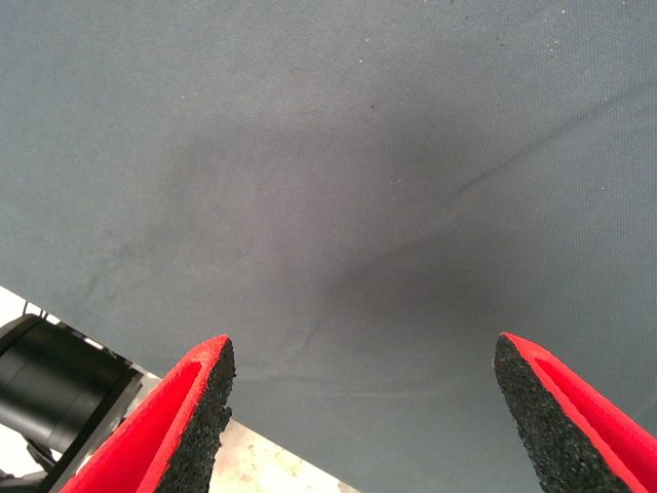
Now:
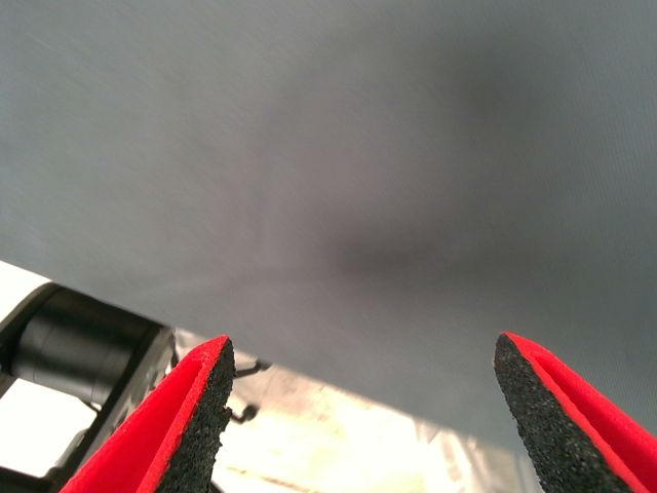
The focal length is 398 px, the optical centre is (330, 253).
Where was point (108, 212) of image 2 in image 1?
[188, 310]
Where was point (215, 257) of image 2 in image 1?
[264, 356]
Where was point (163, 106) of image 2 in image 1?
[265, 253]
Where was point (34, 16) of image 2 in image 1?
[194, 183]
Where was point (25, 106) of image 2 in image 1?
[156, 230]
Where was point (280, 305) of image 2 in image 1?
[304, 399]
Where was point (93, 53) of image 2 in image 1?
[227, 212]
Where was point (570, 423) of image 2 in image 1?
on the gripper
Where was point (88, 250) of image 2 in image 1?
[158, 333]
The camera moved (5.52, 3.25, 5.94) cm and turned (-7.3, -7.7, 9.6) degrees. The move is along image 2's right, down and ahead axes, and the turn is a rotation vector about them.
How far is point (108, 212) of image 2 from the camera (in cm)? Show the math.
Same point in image 1: (188, 310)
Lens distortion: small
Corrected for the turn = (188, 310) rotated by (7.3, 7.7, -9.6) degrees = (254, 275)
Parallax in x = 254 - 108 = 146 px
Pixels from centre = 254 - 330 = -76 px
Depth = (focal length · move right - pixels from centre · move ahead) / parallax = (398 · 5.52 - (-76) · 5.94) / 146 = (2196.96 - (-451.44)) / 146 = 2648.4 / 146 = 18.1 cm
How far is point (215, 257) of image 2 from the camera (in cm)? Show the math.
Same point in image 1: (264, 356)
Lens distortion: small
Corrected for the turn = (264, 356) rotated by (7.3, 7.7, -9.6) degrees = (332, 307)
Parallax in x = 332 - 215 = 117 px
Pixels from centre = 332 - 330 = 2 px
Depth = (focal length · move right - pixels from centre · move ahead) / parallax = (398 · 5.52 - 2 · 5.94) / 117 = (2196.96 - 11.88) / 117 = 2185.08 / 117 = 18.7 cm
